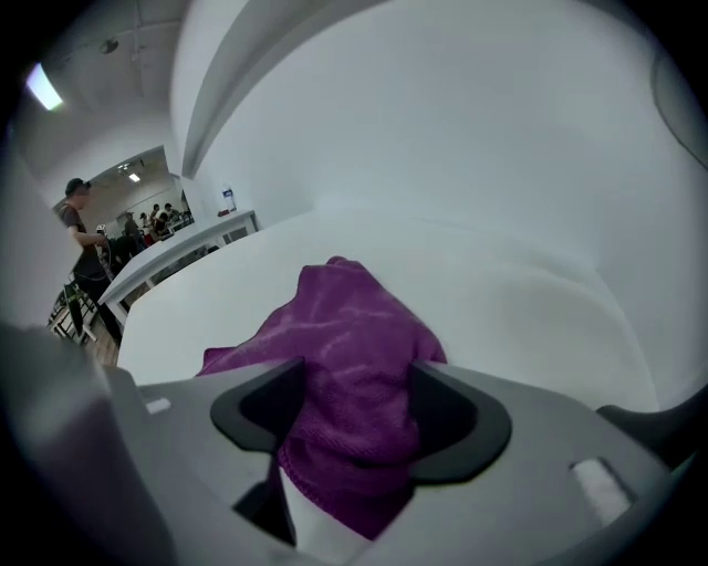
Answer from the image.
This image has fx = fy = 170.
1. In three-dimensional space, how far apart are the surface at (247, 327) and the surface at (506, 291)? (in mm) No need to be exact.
The distance is about 303 mm.
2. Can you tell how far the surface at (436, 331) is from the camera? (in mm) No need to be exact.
The depth is 137 mm.
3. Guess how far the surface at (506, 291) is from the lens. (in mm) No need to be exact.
Somewhere near 166 mm.
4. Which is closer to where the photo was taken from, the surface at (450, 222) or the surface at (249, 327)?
The surface at (249, 327) is the nearer one.
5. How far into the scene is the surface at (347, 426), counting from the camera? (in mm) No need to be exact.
It's about 74 mm away.
